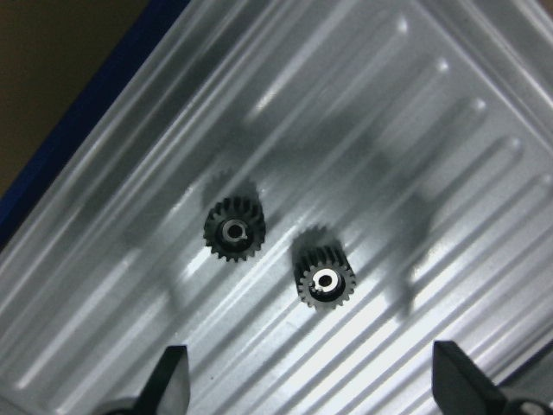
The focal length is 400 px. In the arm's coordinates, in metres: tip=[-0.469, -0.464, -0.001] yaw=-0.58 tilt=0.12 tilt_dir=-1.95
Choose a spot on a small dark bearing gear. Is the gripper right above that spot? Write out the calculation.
Small dark bearing gear: pixel (235, 224)
Where the gripper would land: (307, 347)
Offset right in the picture ≈ -0.026 m
Offset up in the picture ≈ 0.056 m
Picture right, in the arm's axes = (cos(yaw), sin(yaw)) = (cos(-0.58), sin(-0.58)) = (0.836, -0.548)
Picture up, in the arm's axes = (-sin(yaw), cos(yaw)) = (0.548, 0.836)
Move = offset right · picture right + offset up · picture up = -0.026 · (0.836, -0.548) + 0.056 · (0.548, 0.836) = (0.009, 0.061) m
Goal = tip + move = (-0.469, -0.464) + (0.009, 0.061) = (-0.460, -0.403) m
Length of the move = √(0.009² + 0.061²) = 0.062 m
Lined up (within 0.02 m)? 0.062 ≥ 0.02, so no
